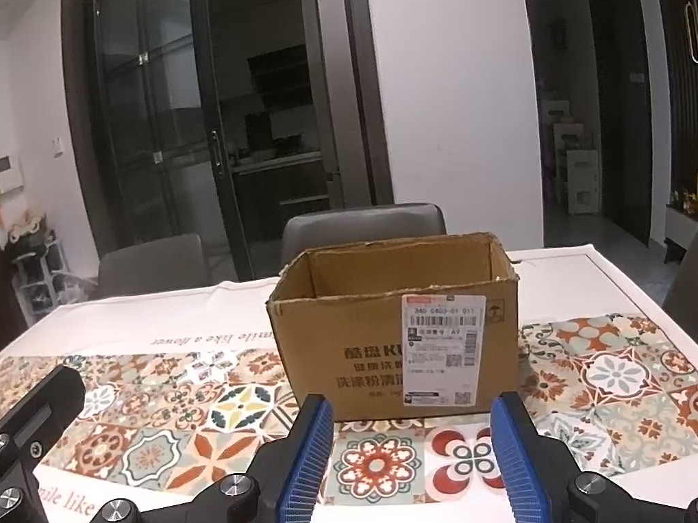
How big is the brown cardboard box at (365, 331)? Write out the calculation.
Actual size ≈ 22.8 cm
Endpoints: (276, 339), (517, 319)
Apparent size = √((517 - 276)² + (339 - 319)²) = 242 px
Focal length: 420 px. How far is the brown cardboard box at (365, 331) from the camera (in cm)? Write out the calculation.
Distance from the camera = focal length × actual size / apparent size = 420 × 22.8 / 242 = 39.6 cm
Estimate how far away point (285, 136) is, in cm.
360.0
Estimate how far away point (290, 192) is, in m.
3.518
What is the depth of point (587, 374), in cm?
45.9
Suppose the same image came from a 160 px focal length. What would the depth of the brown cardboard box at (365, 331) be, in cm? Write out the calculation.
Distance from the camera = focal length × actual size / apparent size = 160 × 22.8 / 242 = 15.1 cm
